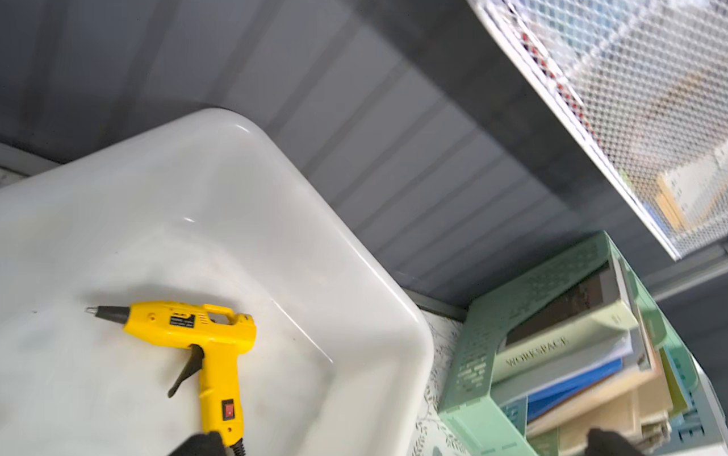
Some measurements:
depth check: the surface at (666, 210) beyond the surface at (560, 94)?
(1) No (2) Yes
(2) Yes
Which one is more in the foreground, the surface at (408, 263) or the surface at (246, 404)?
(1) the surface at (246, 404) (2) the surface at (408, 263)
(1) the surface at (246, 404)
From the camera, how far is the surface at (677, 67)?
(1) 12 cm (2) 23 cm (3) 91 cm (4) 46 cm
(2) 23 cm
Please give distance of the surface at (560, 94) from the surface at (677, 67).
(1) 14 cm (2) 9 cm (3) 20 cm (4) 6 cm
(2) 9 cm
